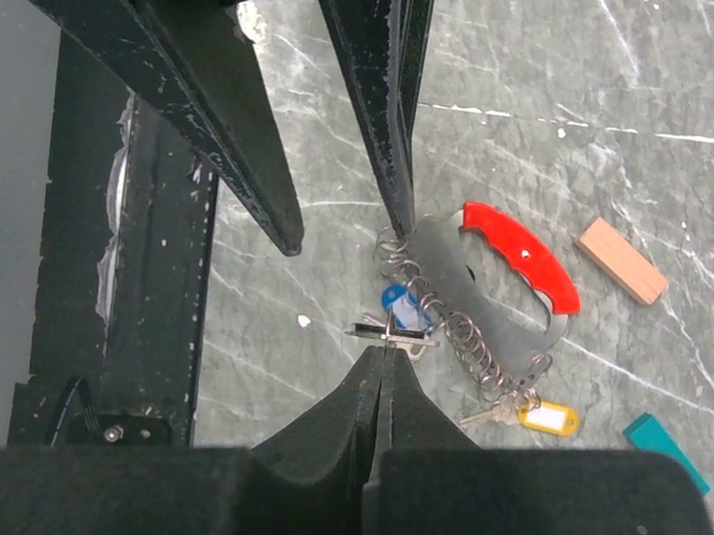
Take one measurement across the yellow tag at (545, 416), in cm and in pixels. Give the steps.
Actual size ≈ 4.9 cm
Edge pixels: (519, 410), (578, 424)
Size in pixels = √((578 − 519)² + (424 − 410)²) = 61 px
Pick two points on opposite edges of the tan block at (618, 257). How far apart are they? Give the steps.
Actual size ≈ 7.6 cm
Edge pixels: (587, 229), (660, 296)
Size in pixels = √((660 − 587)² + (296 − 229)²) = 99 px
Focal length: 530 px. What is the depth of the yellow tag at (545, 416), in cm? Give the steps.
Depth = focal length × actual size ÷ size in pixels = 530 × 4.9 ÷ 61 = 42.6 cm
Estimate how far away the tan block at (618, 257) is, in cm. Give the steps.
Depth = focal length × actual size ÷ size in pixels = 530 × 7.6 ÷ 99 = 40.7 cm
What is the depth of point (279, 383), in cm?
39.8
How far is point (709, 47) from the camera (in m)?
0.421
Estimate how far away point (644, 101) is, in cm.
41.7
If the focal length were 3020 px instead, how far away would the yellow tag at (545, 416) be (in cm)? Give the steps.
Depth = focal length × actual size ÷ size in pixels = 3020 × 4.9 ÷ 61 = 242.6 cm
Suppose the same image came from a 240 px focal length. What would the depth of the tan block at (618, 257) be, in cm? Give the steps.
Depth = focal length × actual size ÷ size in pixels = 240 × 7.6 ÷ 99 = 18.4 cm
